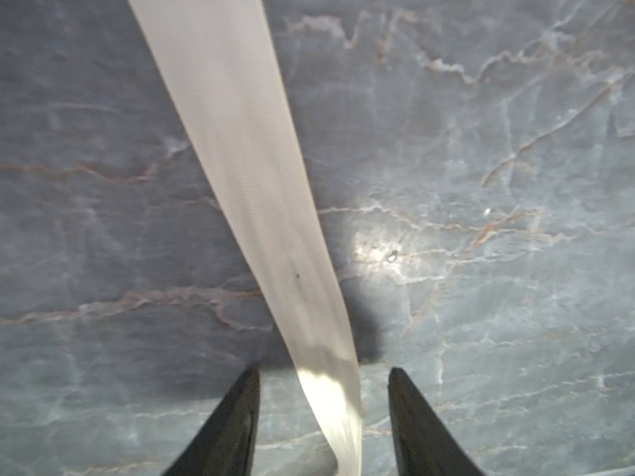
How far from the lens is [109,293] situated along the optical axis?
76mm

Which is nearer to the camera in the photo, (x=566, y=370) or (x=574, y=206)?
(x=574, y=206)

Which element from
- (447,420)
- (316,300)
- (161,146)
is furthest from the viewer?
(447,420)

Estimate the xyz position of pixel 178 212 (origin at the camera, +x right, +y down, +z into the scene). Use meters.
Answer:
(-0.036, -0.006, 0.070)

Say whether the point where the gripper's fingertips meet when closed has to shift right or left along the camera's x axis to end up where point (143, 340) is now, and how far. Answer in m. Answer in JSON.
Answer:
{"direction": "left", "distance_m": 0.054}

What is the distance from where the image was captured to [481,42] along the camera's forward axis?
0.066 metres

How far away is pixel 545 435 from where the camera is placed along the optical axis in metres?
0.154

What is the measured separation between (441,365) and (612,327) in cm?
8.6

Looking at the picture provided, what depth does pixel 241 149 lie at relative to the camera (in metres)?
0.066

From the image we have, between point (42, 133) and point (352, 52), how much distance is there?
2.82 inches

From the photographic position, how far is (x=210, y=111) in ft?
0.202

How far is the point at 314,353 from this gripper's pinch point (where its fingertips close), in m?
0.011

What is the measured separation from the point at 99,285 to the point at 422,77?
0.331ft

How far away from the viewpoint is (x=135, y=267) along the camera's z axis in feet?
0.243

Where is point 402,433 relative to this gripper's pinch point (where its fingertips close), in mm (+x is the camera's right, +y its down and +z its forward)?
(26, 6, -13)

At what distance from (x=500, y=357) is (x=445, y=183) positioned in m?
0.086

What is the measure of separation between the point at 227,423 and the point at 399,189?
0.075 m

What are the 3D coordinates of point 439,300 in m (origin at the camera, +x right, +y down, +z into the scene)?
(0.045, 0.021, 0.098)

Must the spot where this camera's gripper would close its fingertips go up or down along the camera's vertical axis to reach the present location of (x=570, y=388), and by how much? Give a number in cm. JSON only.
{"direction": "down", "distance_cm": 2.3}

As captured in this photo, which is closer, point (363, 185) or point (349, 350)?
point (363, 185)

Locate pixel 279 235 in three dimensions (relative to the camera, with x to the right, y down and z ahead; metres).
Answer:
(-0.011, -0.001, 0.077)

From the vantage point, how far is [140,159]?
64mm

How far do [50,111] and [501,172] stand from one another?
11.7 cm

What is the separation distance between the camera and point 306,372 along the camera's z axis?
0.327 feet

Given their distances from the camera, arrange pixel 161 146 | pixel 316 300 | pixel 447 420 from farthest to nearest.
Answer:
pixel 447 420
pixel 316 300
pixel 161 146

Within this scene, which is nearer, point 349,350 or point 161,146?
point 161,146

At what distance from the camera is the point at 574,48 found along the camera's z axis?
2.79 inches
